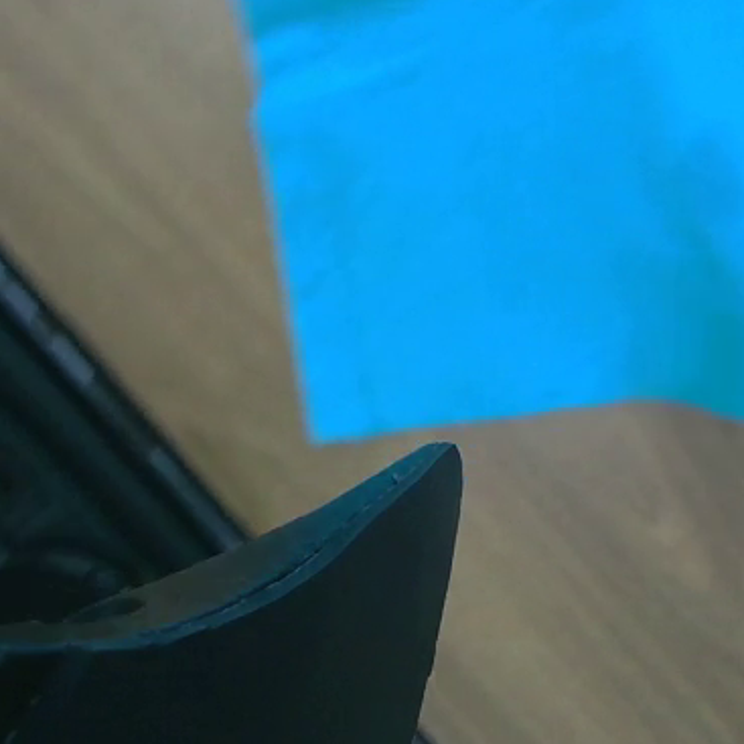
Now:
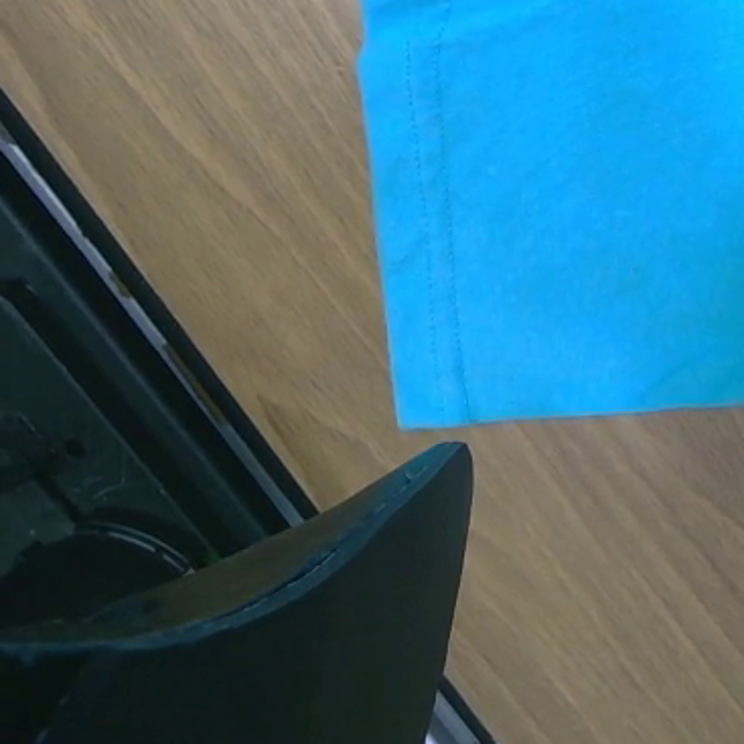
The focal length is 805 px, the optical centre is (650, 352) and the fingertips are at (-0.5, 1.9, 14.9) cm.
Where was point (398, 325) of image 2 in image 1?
[307, 349]
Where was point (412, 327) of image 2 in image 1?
[320, 350]
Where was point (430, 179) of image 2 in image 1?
[325, 216]
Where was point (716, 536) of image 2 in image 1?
[614, 524]
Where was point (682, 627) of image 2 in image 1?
[590, 611]
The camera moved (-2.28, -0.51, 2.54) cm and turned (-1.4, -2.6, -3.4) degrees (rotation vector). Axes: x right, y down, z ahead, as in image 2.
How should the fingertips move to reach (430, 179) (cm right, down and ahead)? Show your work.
Same point in image 1: (325, 216)
Lens distortion: small
Corrected for the turn = (325, 216) rotated by (1.4, 2.6, 3.4) degrees = (374, 180)
Parallax in x = 374 - 430 = -56 px
Pixels from centre = 374 - 650 = -276 px
Depth = (focal length × move right - pixels from centre × move ahead) / parallax = (805 × (-2.28) - (-276) × 2.54) / (-56) = (-1835.4 - (-701.04)) / (-56) = -1134.36 / (-56) = 20.3 cm
Right of the camera = (x - centre x) × depth / focal length = (430 - 650) × 20.3 / 805 = -5.5 cm
Down from the camera = (y - centre y) × depth / focal length = (179 - 352) × 20.3 / 805 = -4.4 cm
Offset = (right, down, depth) - fingertips = (-5.5, -4.4, 20.3) - (-0.5, 1.9, 14.9) = (-5.0, -6.3, 5.4) cm
Between the fingers? no
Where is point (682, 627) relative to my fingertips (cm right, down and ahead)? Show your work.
Same point in image 1: (590, 611)
Lens distortion: small
Corrected for the turn = (590, 611) rotated by (1.4, 2.6, 3.4) degrees = (612, 586)
Parallax in x = 612 - 682 = -70 px
Pixels from centre = 612 - 650 = -38 px
Depth = (focal length × move right - pixels from centre × move ahead) / parallax = (805 × (-2.28) - (-38) × 2.54) / (-70) = (-1835.4 - (-96.52)) / (-70) = -1738.88 / (-70) = 24.8 cm
Right of the camera = (x - centre x) × depth / focal length = (682 - 650) × 24.8 / 805 = 1.0 cm
Down from the camera = (y - centre y) × depth / focal length = (627 - 352) × 24.8 / 805 = 8.5 cm
Offset = (right, down, depth) - fingertips = (1.0, 8.5, 24.8) - (-0.5, 1.9, 14.9) = (1.5, 6.6, 9.9) cm
Between the fingers? no
